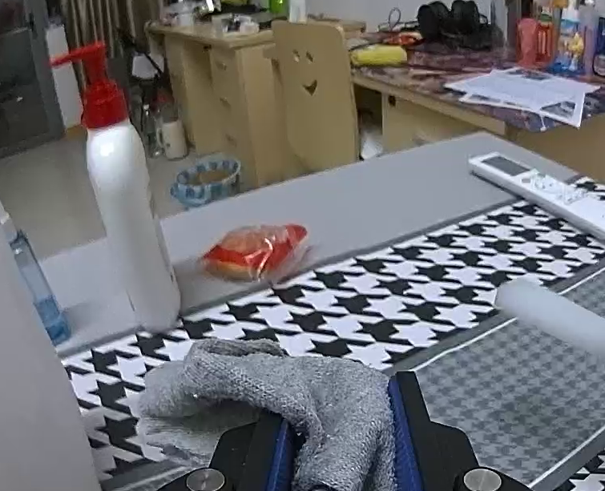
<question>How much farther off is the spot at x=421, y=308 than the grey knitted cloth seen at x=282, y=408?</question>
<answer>239 mm</answer>
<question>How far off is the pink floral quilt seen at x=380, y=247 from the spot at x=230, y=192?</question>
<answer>This photo doesn't show any pink floral quilt.</answer>
